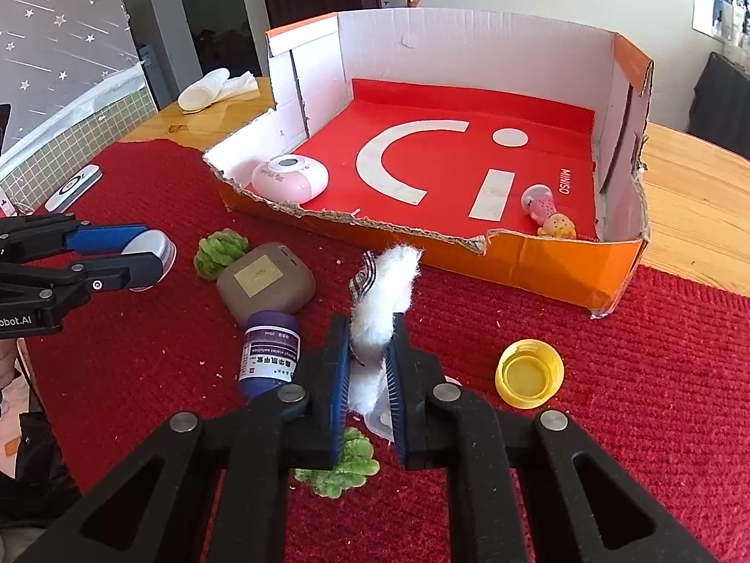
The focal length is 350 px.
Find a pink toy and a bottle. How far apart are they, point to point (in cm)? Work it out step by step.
Pink toy: pixel (290, 179), depth ≈ 21.9 cm
Bottle: pixel (271, 345), depth ≈ 13.9 cm
Difference across the image ≈ 8.3 cm
Depth difference = 21.9 - 13.9 = 8.0 cm
Distance = √(difference across the image² + depth difference²) = √(8.3² + 8.0²) = 11.5 cm
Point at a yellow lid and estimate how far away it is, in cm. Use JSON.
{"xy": [529, 370], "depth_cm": 13.6}
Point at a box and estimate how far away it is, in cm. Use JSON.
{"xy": [347, 74], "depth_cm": 35.5}
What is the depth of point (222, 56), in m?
3.64
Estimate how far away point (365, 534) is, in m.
0.10
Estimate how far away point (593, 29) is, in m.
0.20
